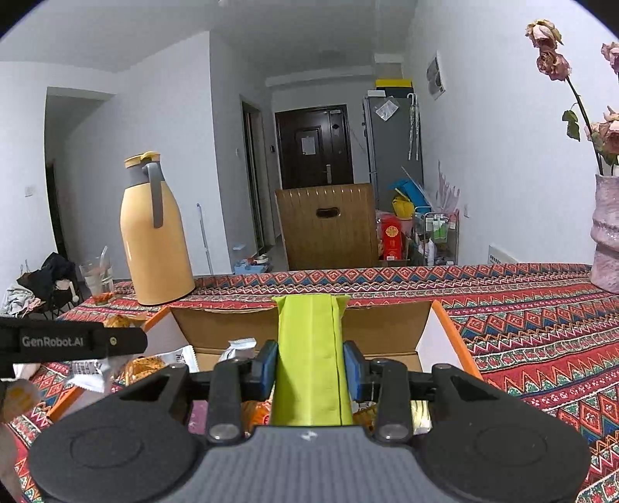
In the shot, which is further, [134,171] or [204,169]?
[204,169]

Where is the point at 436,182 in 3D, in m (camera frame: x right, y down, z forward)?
(1.072, -0.821, 2.183)

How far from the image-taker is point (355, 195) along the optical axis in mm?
1105

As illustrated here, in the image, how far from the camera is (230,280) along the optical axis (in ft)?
2.02

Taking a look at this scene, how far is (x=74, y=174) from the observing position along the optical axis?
8.620 ft

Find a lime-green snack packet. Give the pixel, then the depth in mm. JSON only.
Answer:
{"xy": [310, 356], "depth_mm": 127}

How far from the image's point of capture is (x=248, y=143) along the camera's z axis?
328.6cm

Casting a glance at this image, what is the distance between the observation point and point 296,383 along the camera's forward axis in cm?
11.4

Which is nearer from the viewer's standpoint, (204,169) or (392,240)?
(392,240)

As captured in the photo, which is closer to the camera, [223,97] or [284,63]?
[223,97]

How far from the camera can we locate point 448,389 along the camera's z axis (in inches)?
2.89

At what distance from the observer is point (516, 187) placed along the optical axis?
95.0cm

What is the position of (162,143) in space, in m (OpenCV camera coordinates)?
(-1.515, -1.396, 2.433)

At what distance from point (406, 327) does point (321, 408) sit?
0.22 metres

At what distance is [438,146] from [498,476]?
8.146 ft

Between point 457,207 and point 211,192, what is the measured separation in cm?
216.3

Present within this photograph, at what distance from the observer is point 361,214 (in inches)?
43.42

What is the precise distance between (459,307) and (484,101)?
1.30 metres
